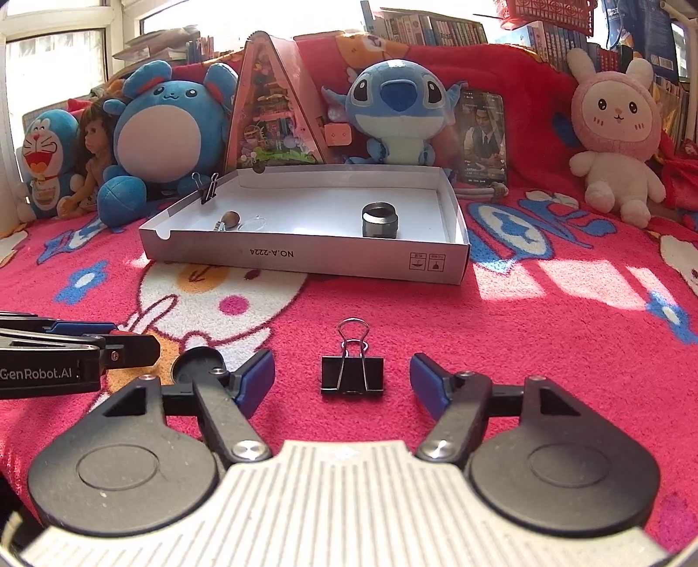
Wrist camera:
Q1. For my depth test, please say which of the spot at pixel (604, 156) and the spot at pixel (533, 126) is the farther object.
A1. spot at pixel (533, 126)

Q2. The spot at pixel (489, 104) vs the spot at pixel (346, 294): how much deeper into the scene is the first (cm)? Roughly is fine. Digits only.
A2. 20

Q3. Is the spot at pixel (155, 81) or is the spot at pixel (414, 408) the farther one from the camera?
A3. spot at pixel (155, 81)

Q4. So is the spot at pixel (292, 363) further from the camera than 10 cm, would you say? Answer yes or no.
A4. yes

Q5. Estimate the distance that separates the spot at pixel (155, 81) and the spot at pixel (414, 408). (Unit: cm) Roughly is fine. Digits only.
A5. 57

